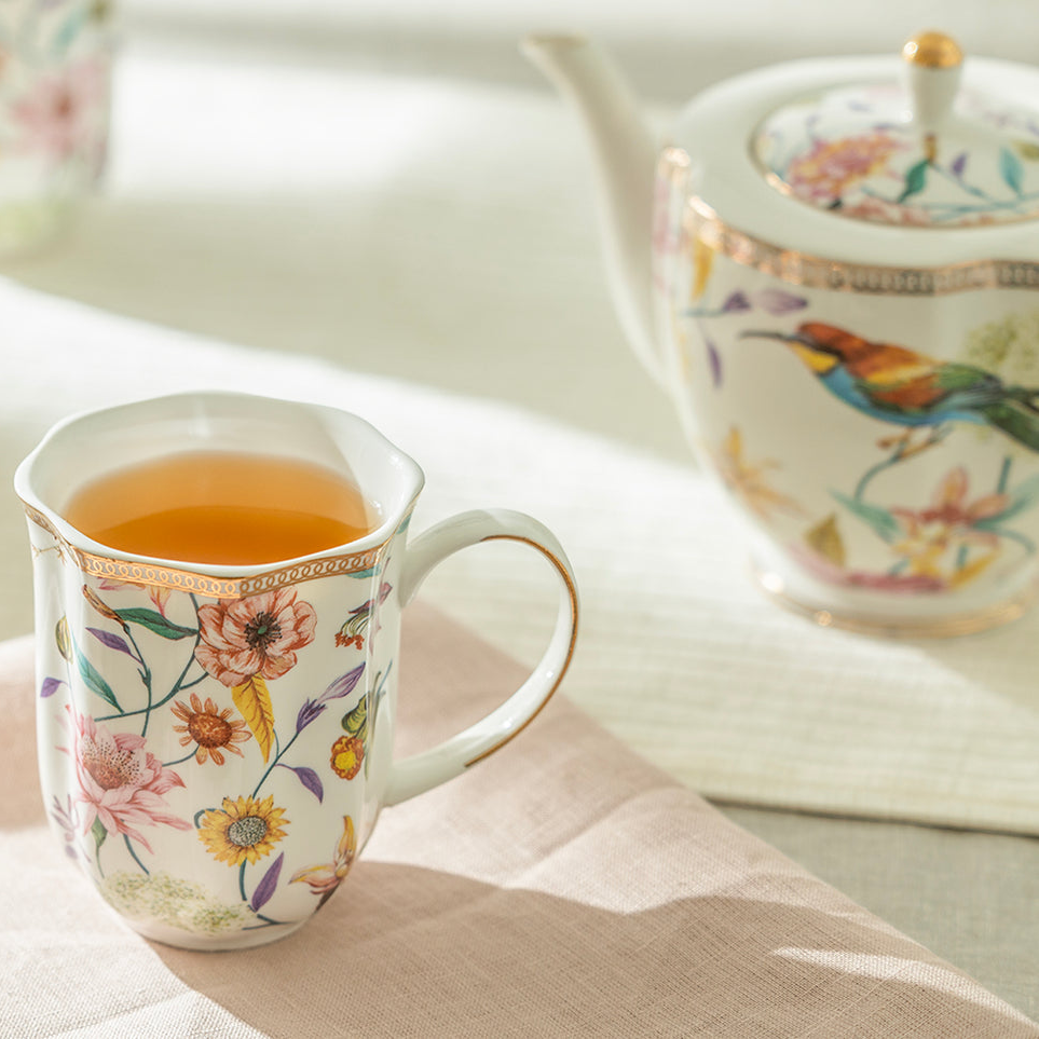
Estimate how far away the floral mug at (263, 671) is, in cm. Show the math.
Opposite edges: (36, 647), (575, 647)
Physical span ≈ 13.3 cm
Apparent span = 575 - 36 = 539 px
Focal length ≈ 4270 px
Distance = focal length × physical span / apparent span = 4270 × 13.3 / 539 = 105.4 cm
